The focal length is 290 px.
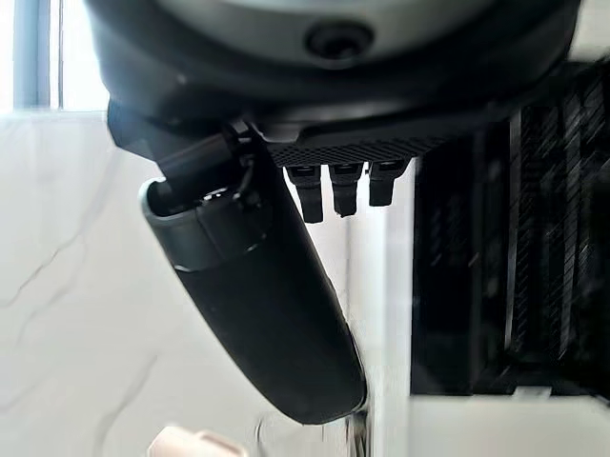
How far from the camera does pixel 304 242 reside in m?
0.071

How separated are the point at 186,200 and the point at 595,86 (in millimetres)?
631

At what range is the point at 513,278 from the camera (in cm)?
46.3

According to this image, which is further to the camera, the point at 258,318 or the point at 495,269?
the point at 495,269

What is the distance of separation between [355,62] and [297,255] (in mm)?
41

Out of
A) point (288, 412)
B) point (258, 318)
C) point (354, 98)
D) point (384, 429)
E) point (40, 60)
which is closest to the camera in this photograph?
point (354, 98)

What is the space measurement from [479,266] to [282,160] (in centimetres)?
48.0

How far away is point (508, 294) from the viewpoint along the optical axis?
0.464 meters

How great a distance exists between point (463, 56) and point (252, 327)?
0.069m

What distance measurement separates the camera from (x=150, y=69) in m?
0.045

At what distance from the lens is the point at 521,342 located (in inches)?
18.41

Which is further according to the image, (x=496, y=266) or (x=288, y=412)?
(x=496, y=266)

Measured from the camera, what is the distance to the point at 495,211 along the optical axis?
1.498ft

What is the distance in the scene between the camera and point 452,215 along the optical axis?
45.6 centimetres

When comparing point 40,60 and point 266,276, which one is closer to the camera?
point 266,276

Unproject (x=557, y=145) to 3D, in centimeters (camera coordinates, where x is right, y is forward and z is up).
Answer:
(39.8, 45.0, 14.7)

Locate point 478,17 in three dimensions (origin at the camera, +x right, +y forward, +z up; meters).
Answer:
(0.025, 0.040, 0.031)

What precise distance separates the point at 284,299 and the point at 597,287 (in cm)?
61.4

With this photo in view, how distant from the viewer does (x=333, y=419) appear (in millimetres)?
105

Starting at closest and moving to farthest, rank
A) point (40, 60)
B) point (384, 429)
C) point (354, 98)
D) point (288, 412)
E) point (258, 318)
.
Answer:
point (354, 98) → point (258, 318) → point (288, 412) → point (384, 429) → point (40, 60)

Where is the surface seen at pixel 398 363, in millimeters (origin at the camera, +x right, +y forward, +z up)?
(144, 437, -189)

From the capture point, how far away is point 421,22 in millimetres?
39

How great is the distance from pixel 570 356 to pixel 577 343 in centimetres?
2.4
